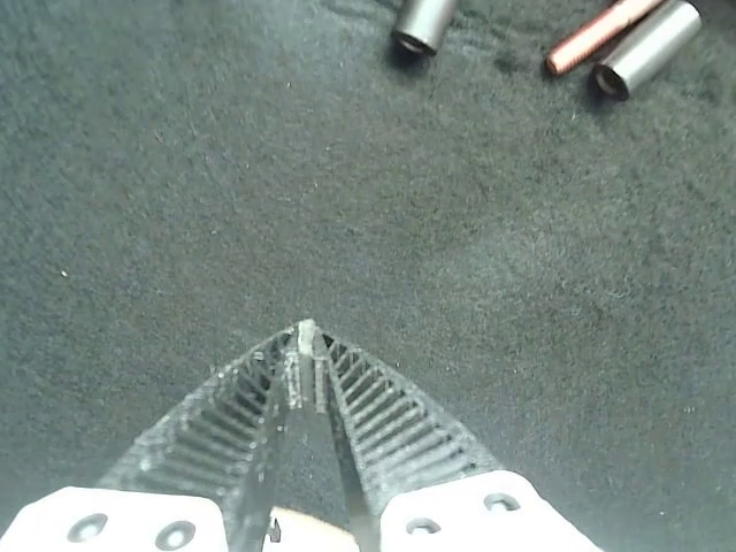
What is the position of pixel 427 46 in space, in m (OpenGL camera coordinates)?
(0.020, 0.079, -0.179)

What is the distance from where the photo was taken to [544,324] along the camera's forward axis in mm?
210

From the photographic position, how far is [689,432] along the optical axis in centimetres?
22.1

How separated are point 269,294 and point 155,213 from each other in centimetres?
5.2

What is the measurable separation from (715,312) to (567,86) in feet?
0.361

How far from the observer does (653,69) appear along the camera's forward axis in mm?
186

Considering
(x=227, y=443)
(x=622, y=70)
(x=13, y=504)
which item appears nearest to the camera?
(x=227, y=443)

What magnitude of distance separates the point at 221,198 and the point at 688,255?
18.4cm

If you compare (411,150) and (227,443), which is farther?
(411,150)

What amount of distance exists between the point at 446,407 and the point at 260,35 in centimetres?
16.0

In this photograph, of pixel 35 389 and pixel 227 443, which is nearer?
pixel 227 443

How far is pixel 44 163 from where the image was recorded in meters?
0.190

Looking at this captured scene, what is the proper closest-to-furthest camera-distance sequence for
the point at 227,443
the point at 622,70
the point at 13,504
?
the point at 227,443
the point at 622,70
the point at 13,504

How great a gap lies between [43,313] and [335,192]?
121 millimetres

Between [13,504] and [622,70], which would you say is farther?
[13,504]

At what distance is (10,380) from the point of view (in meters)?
0.202

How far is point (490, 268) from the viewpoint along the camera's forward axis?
0.205 m

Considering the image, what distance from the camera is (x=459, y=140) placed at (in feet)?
0.646

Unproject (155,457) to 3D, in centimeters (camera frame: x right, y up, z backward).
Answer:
(-3.5, -3.0, -8.6)

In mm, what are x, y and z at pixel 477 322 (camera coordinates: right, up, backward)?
(44, -18, -208)

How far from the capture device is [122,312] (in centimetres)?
20.1

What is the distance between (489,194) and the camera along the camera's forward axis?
0.201m
